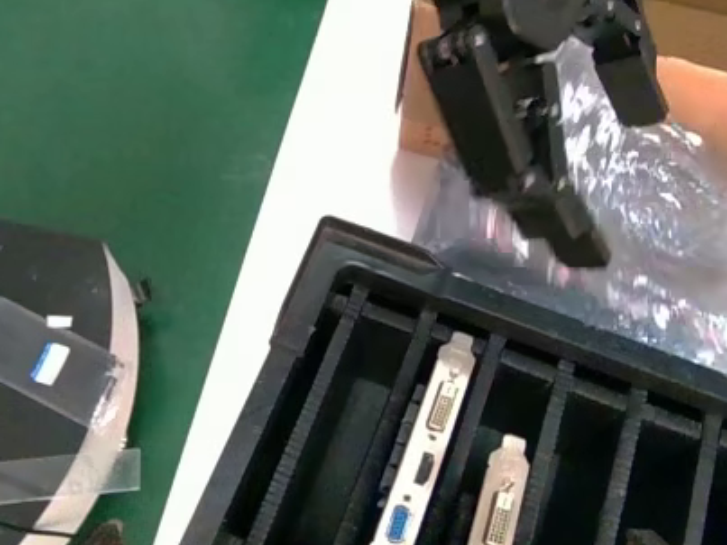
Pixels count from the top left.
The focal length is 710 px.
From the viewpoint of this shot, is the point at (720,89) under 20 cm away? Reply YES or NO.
NO
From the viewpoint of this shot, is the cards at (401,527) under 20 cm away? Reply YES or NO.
NO
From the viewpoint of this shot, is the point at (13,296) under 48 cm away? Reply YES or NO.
NO
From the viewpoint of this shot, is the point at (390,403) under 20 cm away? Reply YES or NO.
NO
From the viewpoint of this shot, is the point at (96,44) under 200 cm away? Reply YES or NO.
YES
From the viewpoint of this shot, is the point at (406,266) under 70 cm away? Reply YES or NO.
YES
